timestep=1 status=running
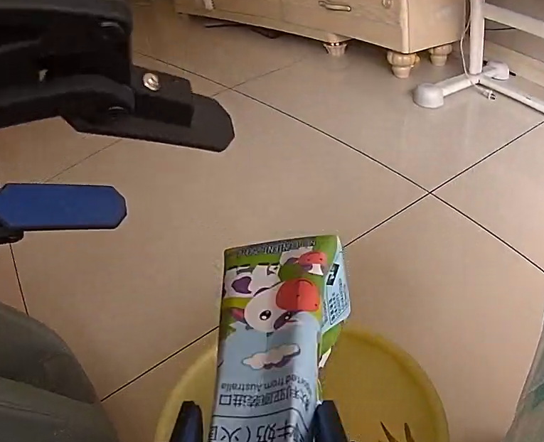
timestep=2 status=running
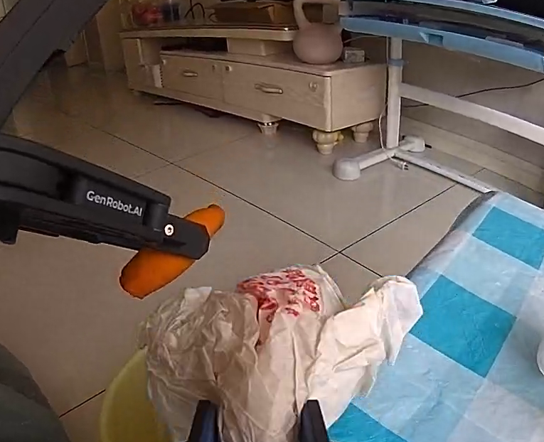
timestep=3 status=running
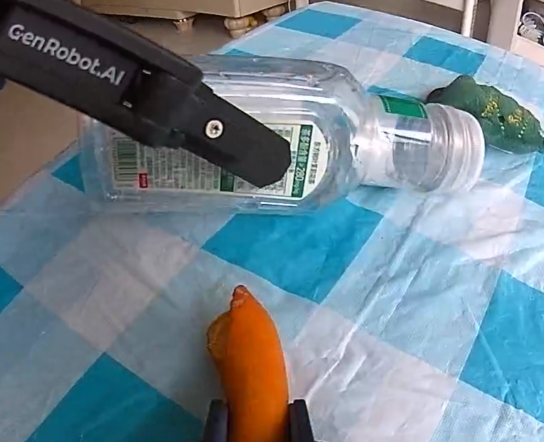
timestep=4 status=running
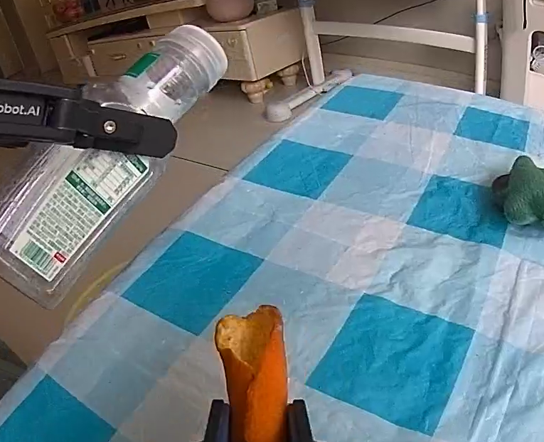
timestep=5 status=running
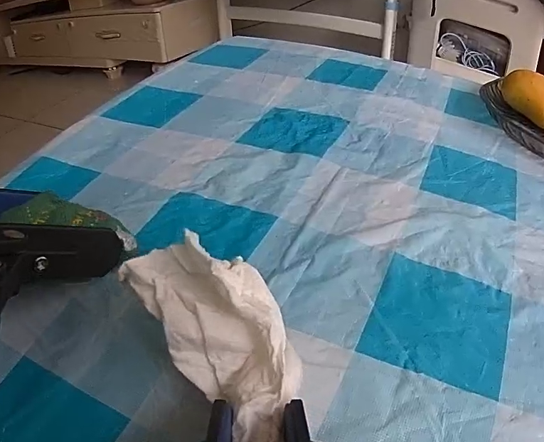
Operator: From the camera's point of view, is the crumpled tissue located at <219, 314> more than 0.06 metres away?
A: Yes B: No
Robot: A
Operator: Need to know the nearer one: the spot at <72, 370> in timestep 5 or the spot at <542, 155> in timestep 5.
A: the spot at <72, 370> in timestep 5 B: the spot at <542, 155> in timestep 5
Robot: A
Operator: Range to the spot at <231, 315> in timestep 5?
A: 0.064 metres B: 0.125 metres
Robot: B
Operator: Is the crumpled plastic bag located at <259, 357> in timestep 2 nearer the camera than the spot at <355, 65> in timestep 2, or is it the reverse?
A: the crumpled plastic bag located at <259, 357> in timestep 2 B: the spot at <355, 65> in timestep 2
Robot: A
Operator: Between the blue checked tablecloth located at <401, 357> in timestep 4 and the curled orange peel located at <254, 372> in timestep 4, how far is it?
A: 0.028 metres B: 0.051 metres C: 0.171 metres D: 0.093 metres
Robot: D
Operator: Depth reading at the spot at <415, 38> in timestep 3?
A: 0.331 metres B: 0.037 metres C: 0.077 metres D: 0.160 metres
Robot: A
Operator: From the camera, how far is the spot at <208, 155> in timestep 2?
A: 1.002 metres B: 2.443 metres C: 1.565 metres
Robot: C
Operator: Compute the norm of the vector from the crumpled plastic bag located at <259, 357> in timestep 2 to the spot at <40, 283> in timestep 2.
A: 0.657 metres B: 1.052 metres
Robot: B
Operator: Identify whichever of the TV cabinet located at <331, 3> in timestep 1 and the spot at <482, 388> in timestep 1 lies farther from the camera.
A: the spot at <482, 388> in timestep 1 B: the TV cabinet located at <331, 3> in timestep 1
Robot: B
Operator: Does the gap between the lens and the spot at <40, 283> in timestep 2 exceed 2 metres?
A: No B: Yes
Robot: A
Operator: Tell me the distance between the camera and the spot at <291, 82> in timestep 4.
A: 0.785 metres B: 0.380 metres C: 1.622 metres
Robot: C
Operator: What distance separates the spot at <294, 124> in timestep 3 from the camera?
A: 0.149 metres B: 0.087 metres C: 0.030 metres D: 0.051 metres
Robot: A
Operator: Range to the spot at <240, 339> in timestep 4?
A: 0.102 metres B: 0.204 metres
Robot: A
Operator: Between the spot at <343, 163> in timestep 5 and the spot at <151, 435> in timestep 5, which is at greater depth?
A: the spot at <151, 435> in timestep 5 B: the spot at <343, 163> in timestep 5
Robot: B
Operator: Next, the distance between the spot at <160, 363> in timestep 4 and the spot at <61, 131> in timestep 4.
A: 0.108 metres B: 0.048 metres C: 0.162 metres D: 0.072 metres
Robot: A
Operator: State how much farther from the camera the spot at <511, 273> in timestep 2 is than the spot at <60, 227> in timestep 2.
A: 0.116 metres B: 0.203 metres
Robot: A
